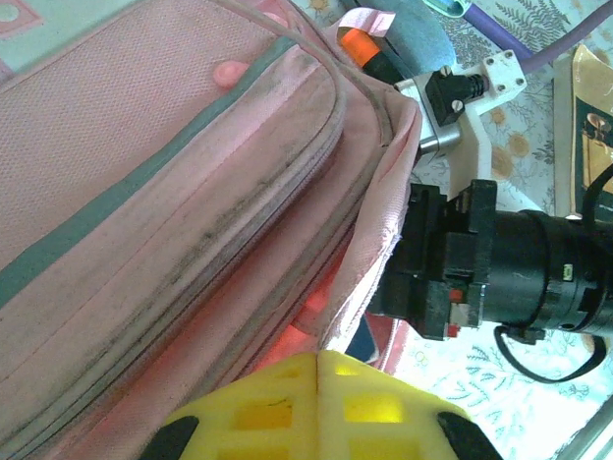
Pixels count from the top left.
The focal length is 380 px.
Prompt: Determine whether the spot at pixel 331,368 is positioned at a distance of less than 37 mm from the camera.
Response: No

Prompt: I'd like the distance from the camera to the spot at pixel 606,273.
Response: Estimated at 164 mm.

Prompt: Check whether the spot at pixel 288,59 lies at a greater depth than the spot at pixel 488,217.
Response: Yes

Prompt: For the log: distance between the spot at pixel 606,273 and the spot at pixel 331,368?
Response: Around 151 mm.

Prompt: So how far is the spot at pixel 266,241 from the spot at pixel 488,217?
Response: It comes to 91 mm.

